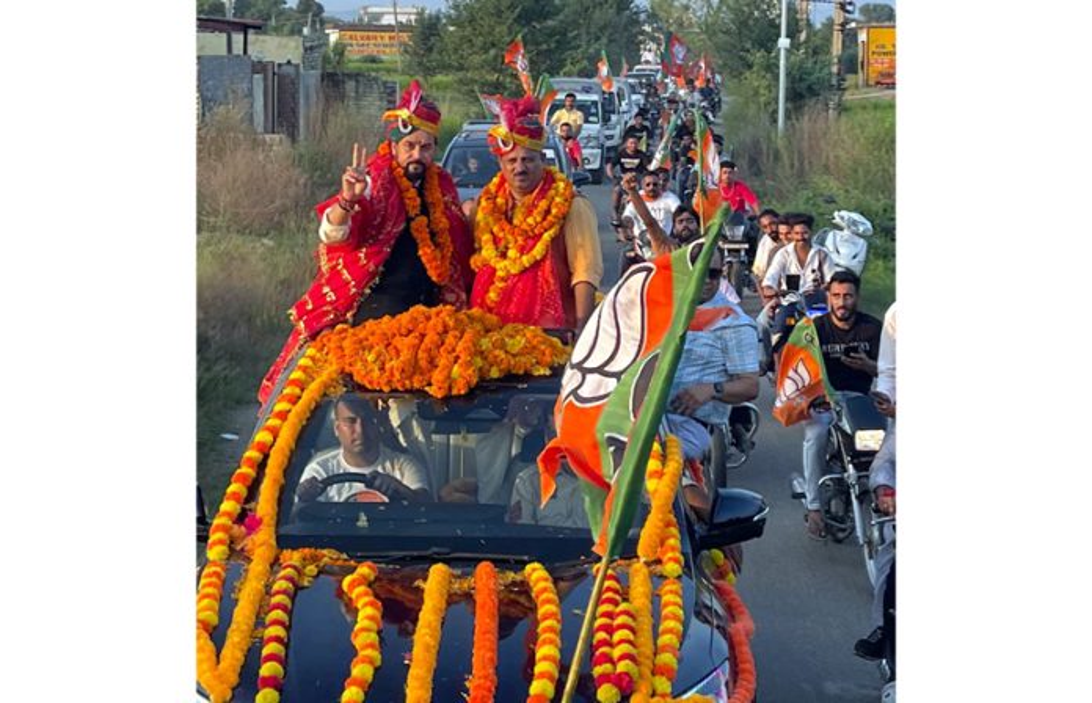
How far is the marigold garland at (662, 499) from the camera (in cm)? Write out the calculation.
Edge pixels: (669, 435), (653, 562)
True span ≈ 39.8 cm
Apparent span = √((669 - 653)² + (562 - 435)²) = 128 px
Focal length ≈ 1880 px
Depth = focal length · true span / apparent span = 1880 · 39.8 / 128 = 584.6 cm
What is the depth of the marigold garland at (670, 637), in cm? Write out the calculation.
Edge pixels: (675, 578), (665, 695)
True span ≈ 32.8 cm
Apparent span = √((675 - 665)² + (695 - 578)²) = 117 px
Depth = focal length · true span / apparent span = 1880 · 32.8 / 117 = 527.0 cm
